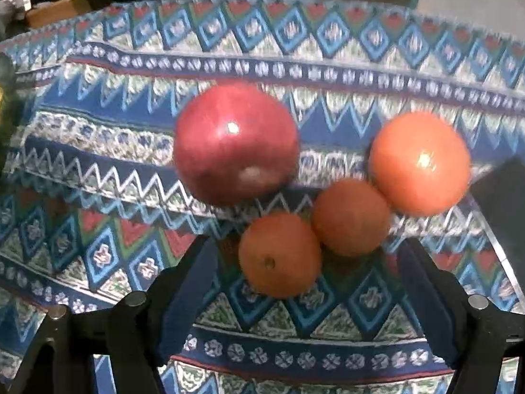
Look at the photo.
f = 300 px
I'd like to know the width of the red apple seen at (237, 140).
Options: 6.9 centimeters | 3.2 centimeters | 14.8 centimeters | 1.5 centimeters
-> 6.9 centimeters
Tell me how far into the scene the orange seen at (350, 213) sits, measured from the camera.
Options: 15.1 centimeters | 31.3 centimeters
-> 15.1 centimeters
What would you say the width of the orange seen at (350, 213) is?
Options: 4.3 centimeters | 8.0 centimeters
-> 4.3 centimeters
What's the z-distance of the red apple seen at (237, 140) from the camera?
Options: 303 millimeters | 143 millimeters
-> 143 millimeters
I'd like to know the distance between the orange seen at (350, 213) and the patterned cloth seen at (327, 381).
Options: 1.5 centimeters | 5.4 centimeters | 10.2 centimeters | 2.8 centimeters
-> 10.2 centimeters
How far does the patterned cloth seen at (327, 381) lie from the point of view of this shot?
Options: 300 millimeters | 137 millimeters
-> 137 millimeters
